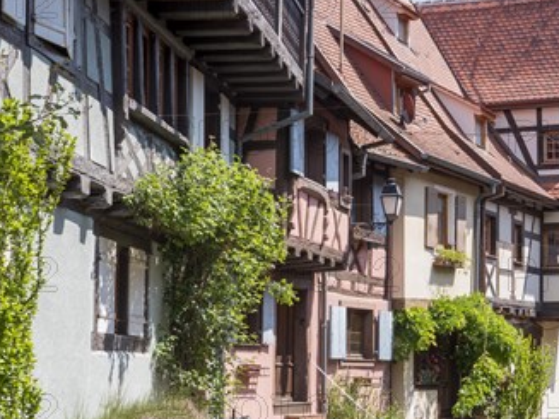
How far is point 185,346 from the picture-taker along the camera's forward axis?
665 inches

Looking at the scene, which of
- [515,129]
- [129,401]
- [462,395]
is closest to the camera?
[129,401]

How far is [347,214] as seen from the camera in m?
23.5

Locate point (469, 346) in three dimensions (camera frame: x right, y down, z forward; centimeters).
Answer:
(400, 288, 2831)

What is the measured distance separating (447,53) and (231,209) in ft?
70.9

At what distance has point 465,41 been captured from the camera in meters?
37.0

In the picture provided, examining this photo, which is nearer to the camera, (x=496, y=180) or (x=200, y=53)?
(x=200, y=53)

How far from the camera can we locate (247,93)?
19.5 meters

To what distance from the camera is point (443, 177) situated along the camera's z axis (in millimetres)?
28941

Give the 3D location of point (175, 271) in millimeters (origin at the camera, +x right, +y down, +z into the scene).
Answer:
(-1302, 770, 16947)

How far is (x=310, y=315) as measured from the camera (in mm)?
23506

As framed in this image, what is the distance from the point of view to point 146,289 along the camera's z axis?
16.2 meters

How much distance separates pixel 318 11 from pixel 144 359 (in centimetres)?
1320

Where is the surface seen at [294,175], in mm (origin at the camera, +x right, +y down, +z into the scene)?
(235, -519, 20547)

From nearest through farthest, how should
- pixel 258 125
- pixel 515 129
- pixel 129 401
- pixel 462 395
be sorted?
1. pixel 129 401
2. pixel 258 125
3. pixel 462 395
4. pixel 515 129

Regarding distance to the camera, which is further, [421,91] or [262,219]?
[421,91]

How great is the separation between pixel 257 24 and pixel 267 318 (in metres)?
6.51

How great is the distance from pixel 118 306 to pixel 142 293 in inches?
28.6

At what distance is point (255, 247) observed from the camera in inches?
650

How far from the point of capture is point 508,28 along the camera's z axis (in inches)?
1447

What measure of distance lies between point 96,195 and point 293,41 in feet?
20.4

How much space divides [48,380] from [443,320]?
15.8 m

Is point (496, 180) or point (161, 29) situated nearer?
point (161, 29)
